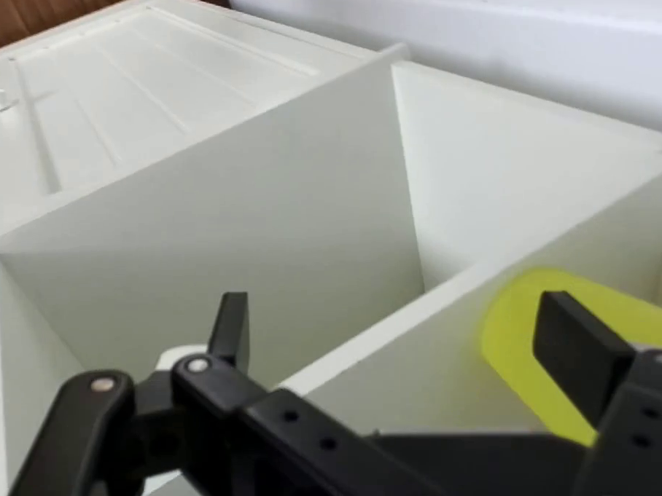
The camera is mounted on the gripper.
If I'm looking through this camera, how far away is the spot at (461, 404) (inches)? 11.3 in
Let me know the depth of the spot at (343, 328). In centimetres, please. 59.4 cm
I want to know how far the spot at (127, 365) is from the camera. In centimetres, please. 47.4 cm
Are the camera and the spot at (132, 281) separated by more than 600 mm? No
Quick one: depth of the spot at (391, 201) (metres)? 0.553 m
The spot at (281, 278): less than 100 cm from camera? Yes
